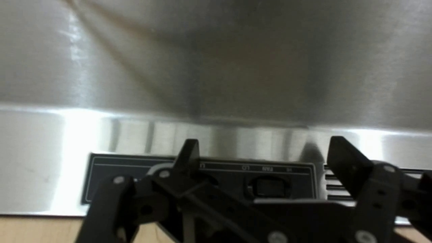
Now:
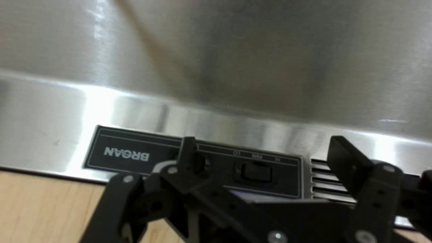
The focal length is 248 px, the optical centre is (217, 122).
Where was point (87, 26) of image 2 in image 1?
[62, 48]
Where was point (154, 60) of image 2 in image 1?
[146, 78]
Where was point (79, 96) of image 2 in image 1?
[64, 122]
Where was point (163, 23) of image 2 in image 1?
[152, 39]
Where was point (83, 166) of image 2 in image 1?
[81, 202]
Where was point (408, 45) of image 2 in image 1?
out of view
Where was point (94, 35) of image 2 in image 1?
[71, 57]
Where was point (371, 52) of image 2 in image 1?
[391, 54]
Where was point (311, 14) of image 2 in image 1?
[326, 19]
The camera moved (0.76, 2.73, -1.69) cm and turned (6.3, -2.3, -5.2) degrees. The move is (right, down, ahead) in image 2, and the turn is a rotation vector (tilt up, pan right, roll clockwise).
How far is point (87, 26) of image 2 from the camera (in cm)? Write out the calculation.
In image 1: (62, 48)
Lens distortion: small
With the camera's turn undone = (62, 48) rotated by (-6.3, 2.3, 5.2) degrees = (85, 66)
Disparity in y = 66 - 26 = 40 px
Pixels from centre = 66 - 122 = -56 px
Depth = (focal length * move down - pixels from centre * move ahead) / disparity = (248 * 2.73 - (-56) * (-1.69)) / 40 = (677.04 - 94.64) / 40 = 582.4 / 40 = 14.6 cm
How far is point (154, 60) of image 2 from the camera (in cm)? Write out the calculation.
In image 1: (146, 78)
Lens distortion: small
With the camera's turn undone = (146, 78) rotated by (-6.3, 2.3, 5.2) degrees = (161, 100)
Disparity in y = 100 - 60 = 40 px
Pixels from centre = 100 - 122 = -22 px
Depth = (focal length * move down - pixels from centre * move ahead) / disparity = (248 * 2.73 - (-22) * (-1.69)) / 40 = (677.04 - 37.18) / 40 = 639.86 / 40 = 16.0 cm
